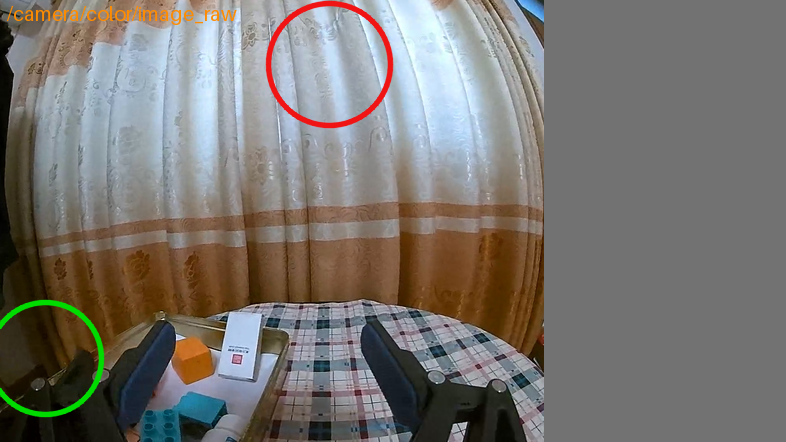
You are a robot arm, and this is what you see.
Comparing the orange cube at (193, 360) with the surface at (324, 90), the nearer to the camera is the orange cube at (193, 360).
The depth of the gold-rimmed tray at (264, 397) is 16 cm.
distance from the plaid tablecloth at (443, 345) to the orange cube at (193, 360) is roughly 33 cm
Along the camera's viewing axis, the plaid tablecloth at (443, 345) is 26 cm out.
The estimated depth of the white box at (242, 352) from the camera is 24 cm.
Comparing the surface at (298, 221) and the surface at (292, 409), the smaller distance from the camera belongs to the surface at (292, 409).
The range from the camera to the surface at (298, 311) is 42 cm.
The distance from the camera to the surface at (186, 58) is 53 cm.
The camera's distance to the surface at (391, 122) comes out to 49 cm.
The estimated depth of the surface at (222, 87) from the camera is 50 cm.
